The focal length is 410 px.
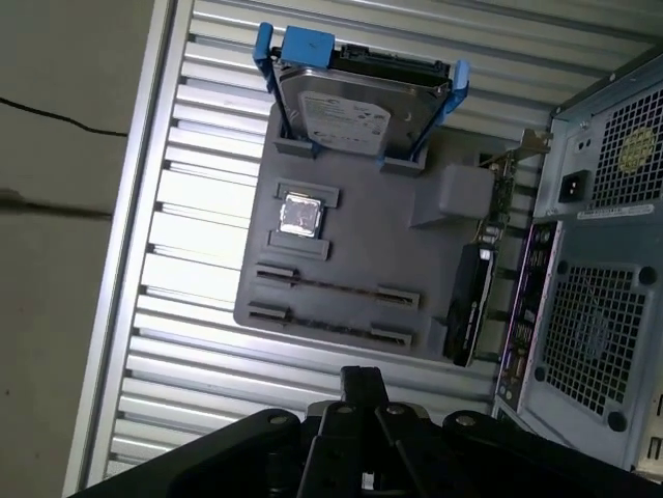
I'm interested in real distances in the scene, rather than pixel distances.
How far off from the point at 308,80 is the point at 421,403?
29.2cm

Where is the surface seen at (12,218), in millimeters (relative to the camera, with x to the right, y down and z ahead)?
(-926, -101, 1174)

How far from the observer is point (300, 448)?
0.107 m

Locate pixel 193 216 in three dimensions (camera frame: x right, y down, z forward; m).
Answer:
(-0.128, -0.034, 0.378)

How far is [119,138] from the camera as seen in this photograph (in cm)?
117.1

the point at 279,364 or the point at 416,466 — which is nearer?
the point at 416,466

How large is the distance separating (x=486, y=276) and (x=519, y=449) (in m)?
0.215

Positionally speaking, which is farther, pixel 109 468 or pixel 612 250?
pixel 109 468

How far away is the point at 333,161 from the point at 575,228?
0.202 metres

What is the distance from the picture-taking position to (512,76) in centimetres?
37.5

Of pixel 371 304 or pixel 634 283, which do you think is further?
pixel 371 304

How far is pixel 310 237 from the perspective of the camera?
0.359m

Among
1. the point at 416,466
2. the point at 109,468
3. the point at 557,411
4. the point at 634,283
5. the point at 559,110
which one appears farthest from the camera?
the point at 109,468

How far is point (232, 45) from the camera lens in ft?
1.236

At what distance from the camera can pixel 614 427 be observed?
22.4 centimetres

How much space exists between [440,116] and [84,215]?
120.6cm

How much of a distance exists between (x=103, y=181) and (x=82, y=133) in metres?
0.152

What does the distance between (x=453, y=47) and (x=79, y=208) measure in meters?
1.159

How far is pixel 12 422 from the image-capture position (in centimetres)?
120.3

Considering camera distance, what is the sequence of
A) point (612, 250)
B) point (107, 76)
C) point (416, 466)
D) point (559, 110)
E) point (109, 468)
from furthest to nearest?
point (107, 76)
point (109, 468)
point (559, 110)
point (612, 250)
point (416, 466)

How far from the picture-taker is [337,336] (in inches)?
14.58

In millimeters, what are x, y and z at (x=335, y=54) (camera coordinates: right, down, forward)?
(2, -109, 225)

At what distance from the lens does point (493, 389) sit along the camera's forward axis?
1.243 ft
